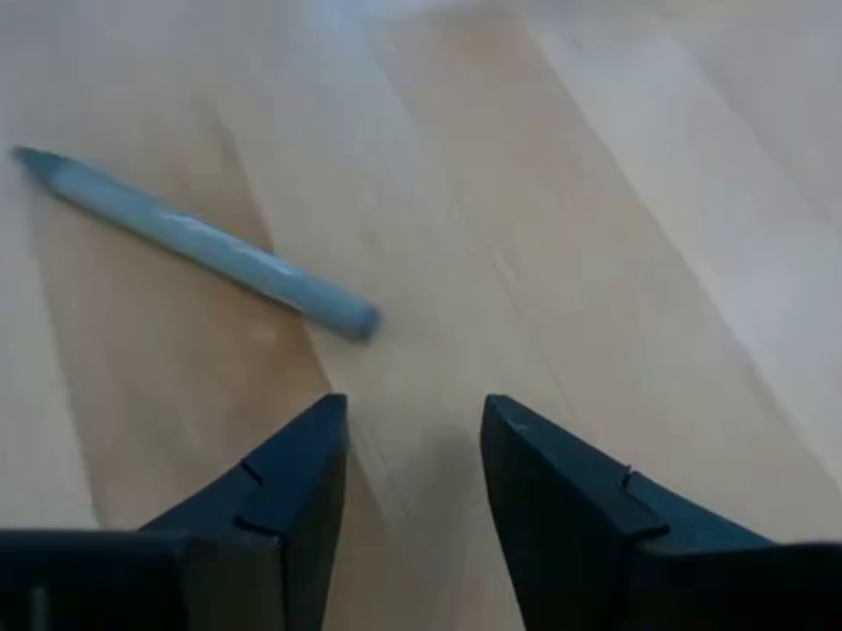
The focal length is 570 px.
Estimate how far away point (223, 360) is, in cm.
11.4
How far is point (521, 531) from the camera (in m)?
0.082
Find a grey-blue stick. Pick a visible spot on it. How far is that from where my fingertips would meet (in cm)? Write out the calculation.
Where the fingertips would meet: at (416, 420), depth: about 11.0 cm
Grey-blue stick: at (341, 309), depth: about 11.8 cm
Forward = object depth - fingertip depth = 11.8 - 11.0 = 0.8 cm
Right of the fingertips: about -1.5 cm
Down from the fingertips: about -2.2 cm
Straight-line distance = sqrt(forward^2 + right^2 + down^2) = sqrt(0.8^2 + (-1.5)^2 + (-2.2)^2) = 2.8 cm
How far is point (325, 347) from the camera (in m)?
0.118
